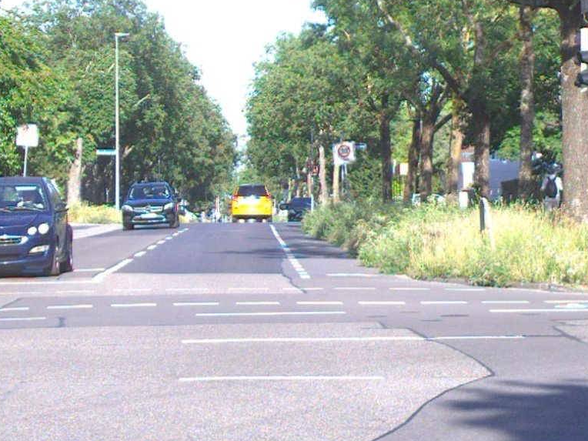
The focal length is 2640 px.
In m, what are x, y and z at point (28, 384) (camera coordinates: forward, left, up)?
(18.43, 1.85, -1.14)

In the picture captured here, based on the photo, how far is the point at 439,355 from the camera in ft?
67.7

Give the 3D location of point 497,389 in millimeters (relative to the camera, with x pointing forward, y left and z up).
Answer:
(17626, -1360, -1123)

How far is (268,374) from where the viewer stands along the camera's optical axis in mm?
19115

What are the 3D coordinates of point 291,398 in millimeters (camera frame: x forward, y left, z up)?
(16823, 18, -1125)

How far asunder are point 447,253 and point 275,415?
69.1 ft

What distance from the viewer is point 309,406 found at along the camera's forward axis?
16.1 m

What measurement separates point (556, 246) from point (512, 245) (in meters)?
1.08

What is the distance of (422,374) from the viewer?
1910 centimetres

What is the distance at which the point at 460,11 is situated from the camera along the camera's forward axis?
65.6 m

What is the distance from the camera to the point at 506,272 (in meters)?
33.8

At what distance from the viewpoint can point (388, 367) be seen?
1973 cm

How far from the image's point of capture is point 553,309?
88.4 feet

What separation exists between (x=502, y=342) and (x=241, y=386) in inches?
183

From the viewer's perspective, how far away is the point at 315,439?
14.3 metres
